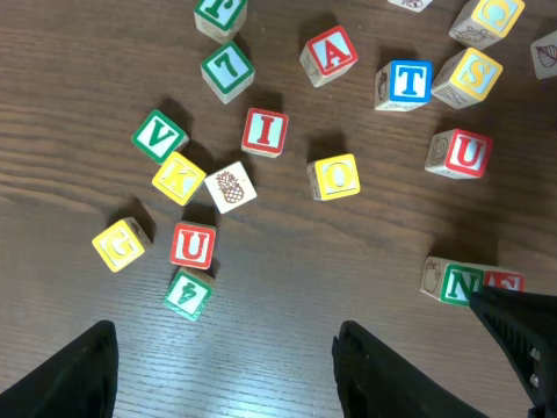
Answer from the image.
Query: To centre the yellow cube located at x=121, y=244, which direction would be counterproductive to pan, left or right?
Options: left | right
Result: right
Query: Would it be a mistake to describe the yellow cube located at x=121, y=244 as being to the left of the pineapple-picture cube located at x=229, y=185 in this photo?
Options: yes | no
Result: no
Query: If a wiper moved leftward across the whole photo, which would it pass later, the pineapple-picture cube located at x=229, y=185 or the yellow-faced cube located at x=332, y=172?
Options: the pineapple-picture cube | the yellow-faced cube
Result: the pineapple-picture cube
